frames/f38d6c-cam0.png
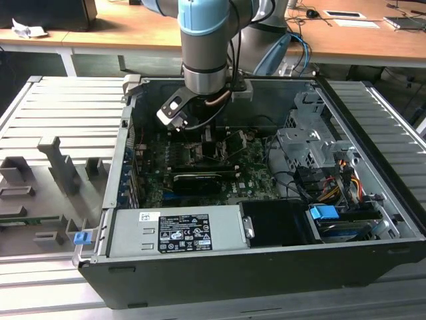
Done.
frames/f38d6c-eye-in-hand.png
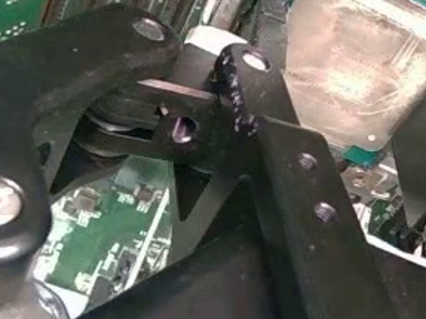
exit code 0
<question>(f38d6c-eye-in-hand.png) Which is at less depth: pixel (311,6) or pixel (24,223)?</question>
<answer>pixel (24,223)</answer>
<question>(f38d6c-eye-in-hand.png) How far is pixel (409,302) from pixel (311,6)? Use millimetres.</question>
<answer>78mm</answer>
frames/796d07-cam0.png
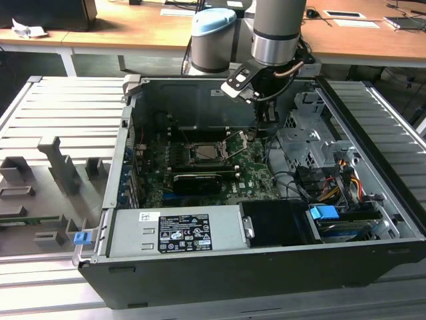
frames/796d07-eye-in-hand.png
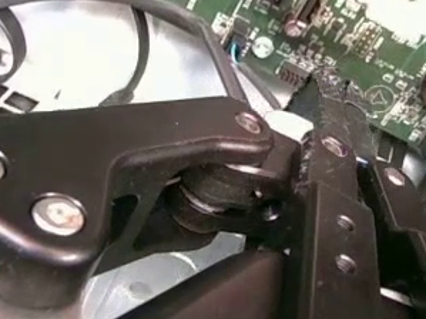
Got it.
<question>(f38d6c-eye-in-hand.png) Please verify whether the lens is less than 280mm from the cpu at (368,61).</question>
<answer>yes</answer>
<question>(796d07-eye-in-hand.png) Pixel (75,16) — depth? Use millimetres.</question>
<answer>232mm</answer>
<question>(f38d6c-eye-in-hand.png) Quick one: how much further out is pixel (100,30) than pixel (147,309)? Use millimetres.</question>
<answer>36mm</answer>
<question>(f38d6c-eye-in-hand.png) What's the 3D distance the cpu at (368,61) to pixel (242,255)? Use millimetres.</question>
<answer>81mm</answer>
